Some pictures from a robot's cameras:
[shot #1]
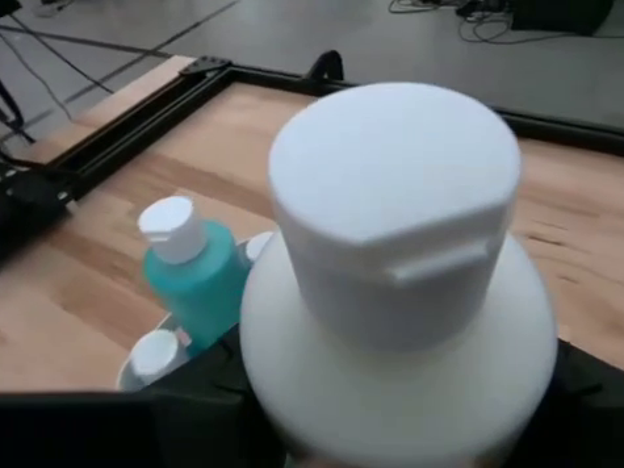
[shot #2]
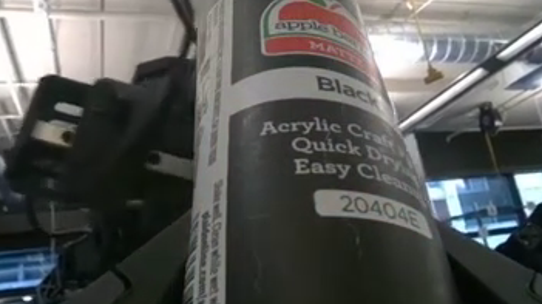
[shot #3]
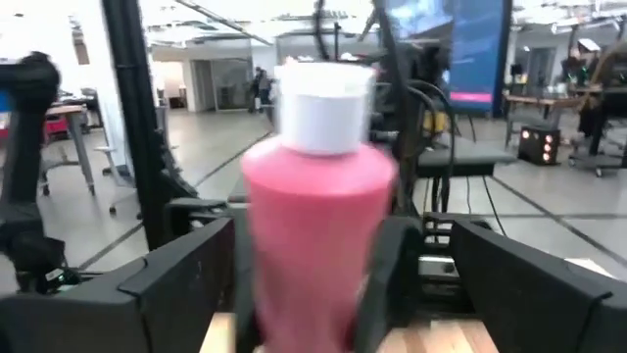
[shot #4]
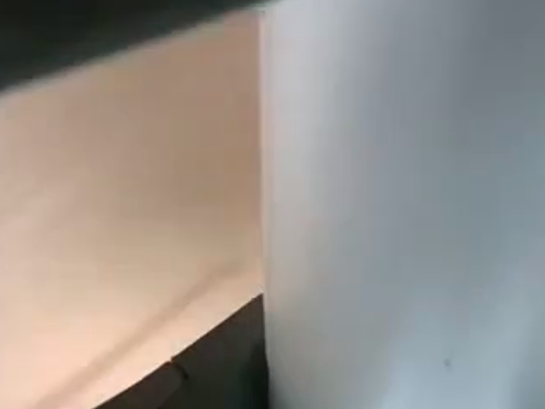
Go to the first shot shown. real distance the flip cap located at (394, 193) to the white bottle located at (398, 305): 11 mm
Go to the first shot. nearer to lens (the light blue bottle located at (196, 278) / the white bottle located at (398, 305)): the white bottle
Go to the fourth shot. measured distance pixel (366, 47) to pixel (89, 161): 73 mm
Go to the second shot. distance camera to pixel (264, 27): 109 mm
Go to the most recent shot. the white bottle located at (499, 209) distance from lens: 53 mm
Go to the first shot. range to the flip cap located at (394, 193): 39 mm
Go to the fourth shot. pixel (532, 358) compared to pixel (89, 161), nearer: pixel (532, 358)
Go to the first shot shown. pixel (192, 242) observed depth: 214 mm
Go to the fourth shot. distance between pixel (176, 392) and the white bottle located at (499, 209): 42 mm
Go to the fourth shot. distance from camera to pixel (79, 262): 120 mm
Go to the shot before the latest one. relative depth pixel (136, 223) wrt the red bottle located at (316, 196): 2633 mm
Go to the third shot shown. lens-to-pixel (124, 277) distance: 64 mm
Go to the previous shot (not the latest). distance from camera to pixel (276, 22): 5325 mm
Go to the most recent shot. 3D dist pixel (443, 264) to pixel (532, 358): 19 mm
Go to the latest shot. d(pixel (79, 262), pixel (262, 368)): 56 mm
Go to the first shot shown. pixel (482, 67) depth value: 2297 mm
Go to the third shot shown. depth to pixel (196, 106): 5776 mm
